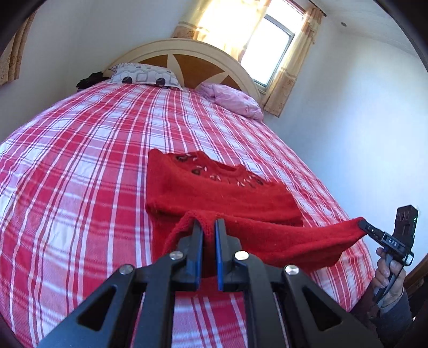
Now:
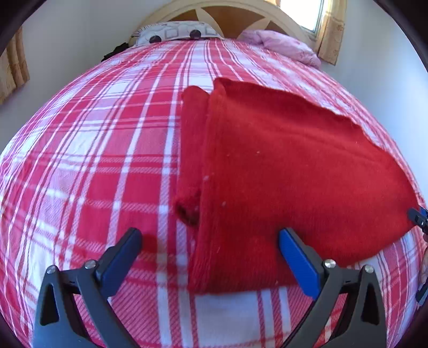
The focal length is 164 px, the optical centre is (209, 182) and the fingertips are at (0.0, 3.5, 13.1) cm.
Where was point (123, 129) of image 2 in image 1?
[112, 167]
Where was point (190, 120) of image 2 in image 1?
[152, 171]
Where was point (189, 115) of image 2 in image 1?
[151, 166]
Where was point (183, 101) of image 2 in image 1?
[148, 157]
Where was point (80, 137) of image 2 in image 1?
[82, 165]
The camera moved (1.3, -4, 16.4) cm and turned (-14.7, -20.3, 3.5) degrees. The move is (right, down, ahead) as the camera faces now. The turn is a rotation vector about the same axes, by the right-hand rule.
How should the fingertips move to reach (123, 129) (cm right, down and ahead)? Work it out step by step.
In image 1: (112, 167)
Lens distortion: too large to triangulate
Depth ≈ 17.8 cm
Right of the camera ≈ -10.8 cm
Down from the camera ≈ -6.6 cm
Offset = (right, down, depth) - fingertips = (-10.8, -6.6, 17.8) - (0.0, 3.5, 13.1) = (-10.8, -10.1, 4.7) cm
Is that point where the fingertips would close? no
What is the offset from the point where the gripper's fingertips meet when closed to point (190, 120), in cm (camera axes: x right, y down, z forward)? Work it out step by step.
In image 1: (152, 171)
Lens distortion: too large to triangulate
Depth ≈ 14.6 cm
Right of the camera ≈ -1.8 cm
Down from the camera ≈ -5.8 cm
Offset = (right, down, depth) - fingertips = (-1.8, -5.8, 14.6) - (0.0, 3.5, 13.1) = (-1.8, -9.3, 1.5) cm
Is that point where the fingertips would close? no
